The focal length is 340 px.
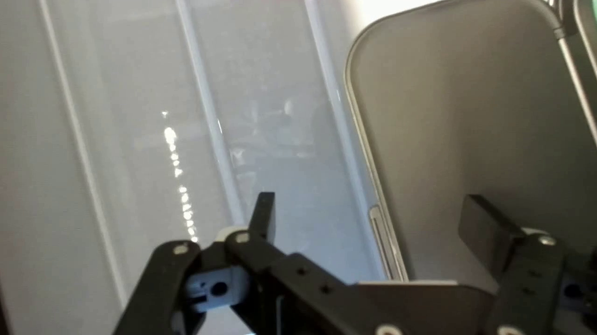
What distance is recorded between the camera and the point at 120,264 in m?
0.28

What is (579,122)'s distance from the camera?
0.17 m

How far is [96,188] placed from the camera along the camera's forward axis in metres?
0.28

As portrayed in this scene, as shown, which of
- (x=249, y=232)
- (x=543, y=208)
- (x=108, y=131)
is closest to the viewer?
(x=249, y=232)

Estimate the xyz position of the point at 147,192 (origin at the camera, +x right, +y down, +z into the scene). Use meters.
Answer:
(-0.122, 0.020, 0.279)

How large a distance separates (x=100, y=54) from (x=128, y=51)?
2.2 cm

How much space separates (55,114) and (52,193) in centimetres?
6.2

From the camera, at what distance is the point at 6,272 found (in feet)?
0.87

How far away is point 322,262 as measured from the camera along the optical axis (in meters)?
0.29

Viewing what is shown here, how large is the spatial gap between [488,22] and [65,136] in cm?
30.2

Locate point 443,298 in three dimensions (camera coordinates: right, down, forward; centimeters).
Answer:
(3.8, 3.5, 9.0)

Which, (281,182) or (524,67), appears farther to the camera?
(281,182)

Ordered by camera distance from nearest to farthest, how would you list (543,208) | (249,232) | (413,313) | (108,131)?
(413,313) < (249,232) < (543,208) < (108,131)

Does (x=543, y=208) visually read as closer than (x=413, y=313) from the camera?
No

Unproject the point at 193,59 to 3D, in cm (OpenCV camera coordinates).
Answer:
(-8.7, -9.0, 28.6)

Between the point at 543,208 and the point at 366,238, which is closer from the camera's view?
the point at 543,208

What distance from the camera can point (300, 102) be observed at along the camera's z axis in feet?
0.96

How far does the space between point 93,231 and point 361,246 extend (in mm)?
218

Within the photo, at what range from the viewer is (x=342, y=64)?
0.30 metres

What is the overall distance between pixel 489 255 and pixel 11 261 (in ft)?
1.07

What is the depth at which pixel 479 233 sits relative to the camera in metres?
0.14

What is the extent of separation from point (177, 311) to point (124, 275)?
0.23 m

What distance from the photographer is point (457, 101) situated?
7.05 inches
